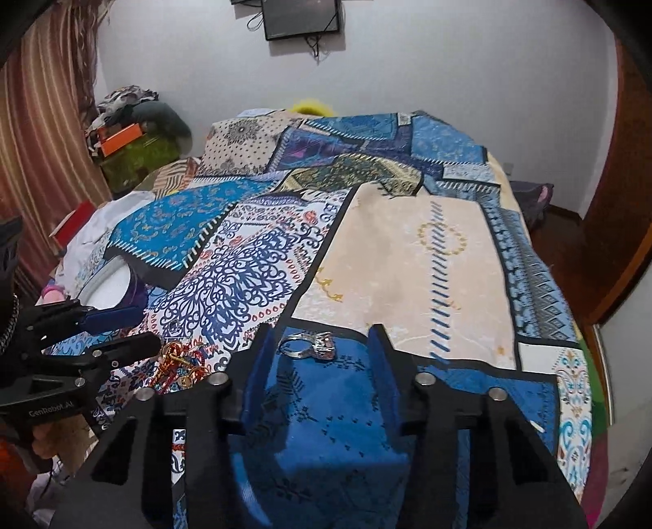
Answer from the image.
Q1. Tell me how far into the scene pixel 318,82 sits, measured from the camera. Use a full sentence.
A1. The range from the camera to pixel 318,82 is 110.7 cm.

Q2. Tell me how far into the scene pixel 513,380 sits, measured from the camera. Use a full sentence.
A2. The range from the camera to pixel 513,380 is 11.6 cm.

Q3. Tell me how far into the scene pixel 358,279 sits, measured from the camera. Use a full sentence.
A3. The range from the camera to pixel 358,279 is 19.0 cm.

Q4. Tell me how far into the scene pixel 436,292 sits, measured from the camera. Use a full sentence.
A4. The range from the camera to pixel 436,292 is 18.4 cm.

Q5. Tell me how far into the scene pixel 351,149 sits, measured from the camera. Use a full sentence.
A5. The range from the camera to pixel 351,149 is 58.0 cm.

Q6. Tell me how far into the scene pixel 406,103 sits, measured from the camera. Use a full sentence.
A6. The range from the camera to pixel 406,103 is 109.5 cm.

